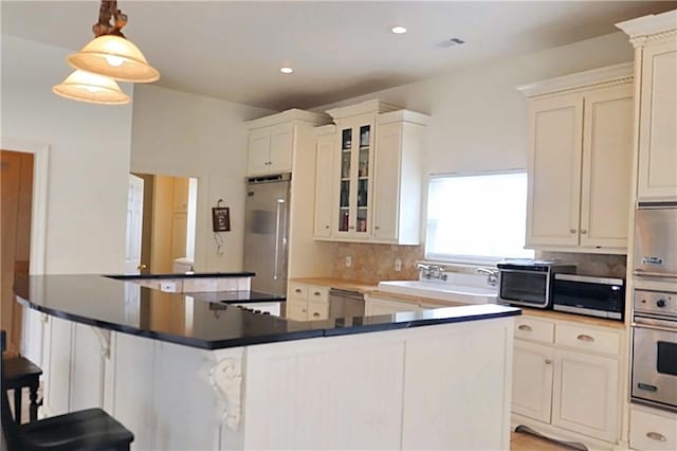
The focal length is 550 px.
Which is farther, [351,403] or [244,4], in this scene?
[244,4]

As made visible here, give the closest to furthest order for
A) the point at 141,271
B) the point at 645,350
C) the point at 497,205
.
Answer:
the point at 645,350 → the point at 497,205 → the point at 141,271

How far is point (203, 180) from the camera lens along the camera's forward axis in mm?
6066

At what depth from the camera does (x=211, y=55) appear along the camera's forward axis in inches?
180

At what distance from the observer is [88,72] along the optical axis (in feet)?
8.38

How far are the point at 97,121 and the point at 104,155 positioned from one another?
0.30 m

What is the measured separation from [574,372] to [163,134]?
4.50 metres

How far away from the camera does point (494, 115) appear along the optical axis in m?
4.56

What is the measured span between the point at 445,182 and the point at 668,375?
8.04 feet

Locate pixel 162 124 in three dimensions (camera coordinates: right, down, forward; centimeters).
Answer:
(-186, -107, 577)

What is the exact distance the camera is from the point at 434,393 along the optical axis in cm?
218

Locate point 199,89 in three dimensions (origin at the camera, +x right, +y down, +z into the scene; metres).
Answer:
(-1.46, -1.43, 5.72)

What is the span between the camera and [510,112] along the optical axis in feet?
14.6

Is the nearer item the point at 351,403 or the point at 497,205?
the point at 351,403

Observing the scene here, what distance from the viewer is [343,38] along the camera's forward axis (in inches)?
160

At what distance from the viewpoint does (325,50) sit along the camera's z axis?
14.3 feet

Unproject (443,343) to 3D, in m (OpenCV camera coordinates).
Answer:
(0.43, 0.48, 2.22)

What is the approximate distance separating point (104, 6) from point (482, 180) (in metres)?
3.28

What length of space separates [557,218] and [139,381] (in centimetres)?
284

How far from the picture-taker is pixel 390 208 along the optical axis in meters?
4.98

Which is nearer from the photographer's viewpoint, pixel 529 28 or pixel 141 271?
pixel 529 28

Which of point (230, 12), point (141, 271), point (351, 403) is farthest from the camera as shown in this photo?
point (141, 271)

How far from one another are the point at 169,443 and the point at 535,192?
9.56 feet
